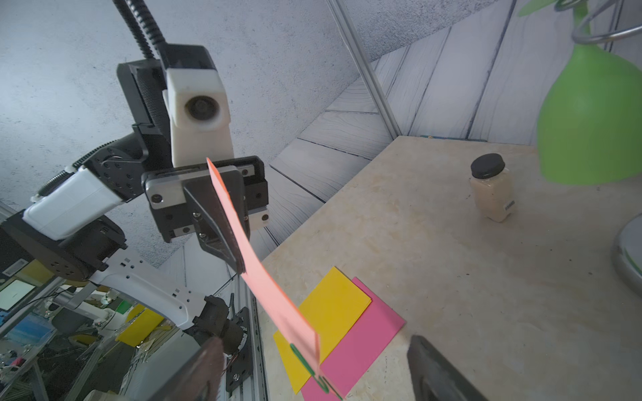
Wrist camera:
| the spice jar side relative to gripper (left/right) | right |
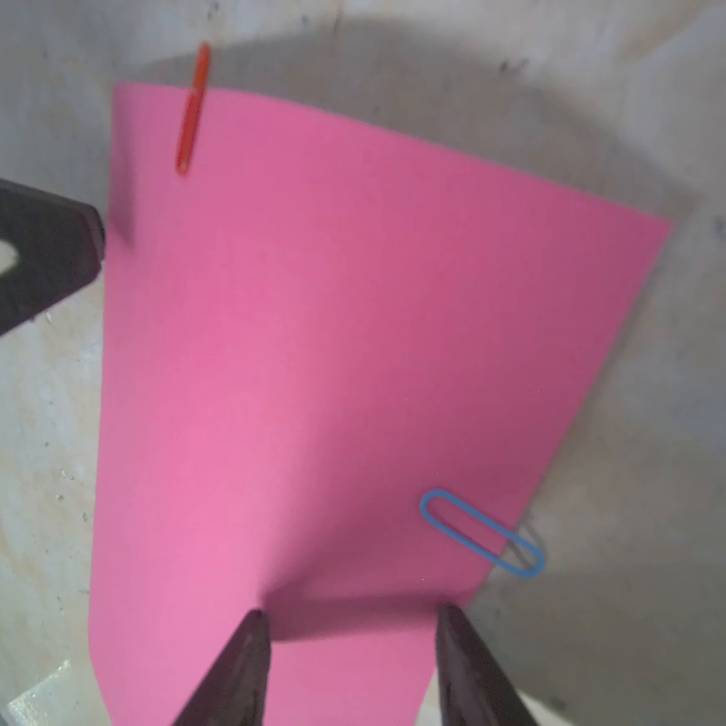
| the red paperclip at (203,49) side relative to gripper (left/right) | left |
